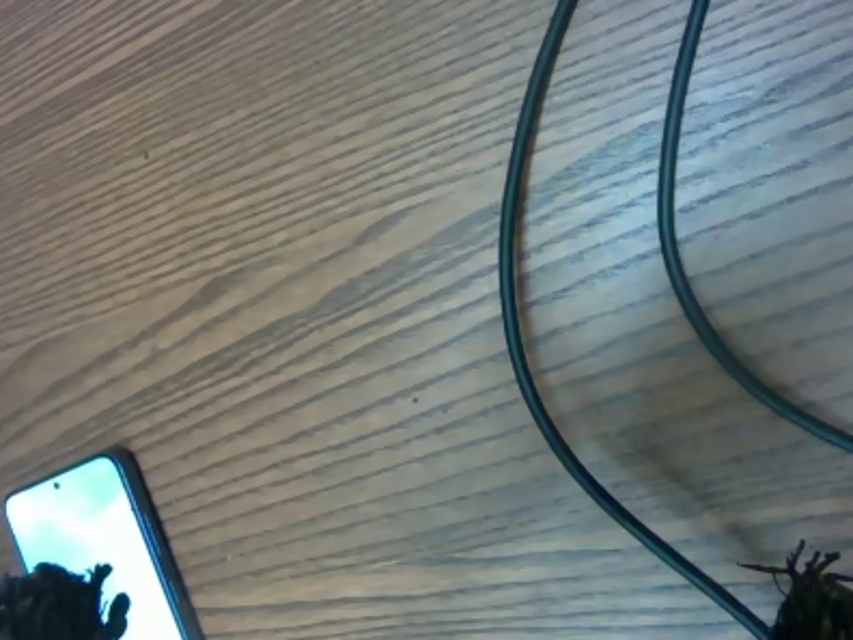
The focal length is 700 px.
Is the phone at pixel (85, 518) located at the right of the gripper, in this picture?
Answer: no
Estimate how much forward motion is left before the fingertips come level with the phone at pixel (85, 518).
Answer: 0.163 meters more.
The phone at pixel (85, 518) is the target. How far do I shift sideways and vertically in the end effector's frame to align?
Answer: Go 0.152 meters to the left and 0.114 meters down.
